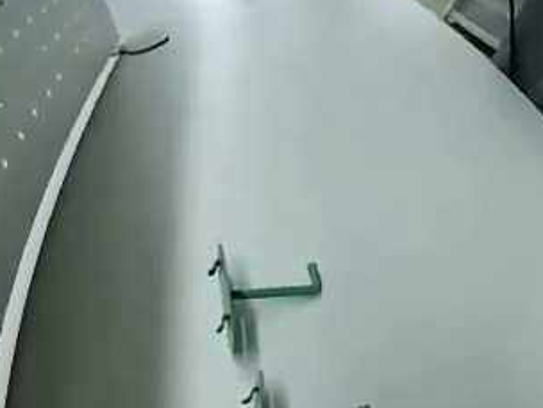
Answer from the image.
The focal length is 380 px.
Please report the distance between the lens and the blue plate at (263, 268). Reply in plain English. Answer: I'd need a view that shows the blue plate, and this one doesn't.
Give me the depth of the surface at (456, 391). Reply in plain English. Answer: 117 millimetres from the camera.
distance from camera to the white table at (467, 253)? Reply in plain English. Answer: Roughly 157 millimetres.
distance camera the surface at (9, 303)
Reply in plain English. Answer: Depth: 156 millimetres.
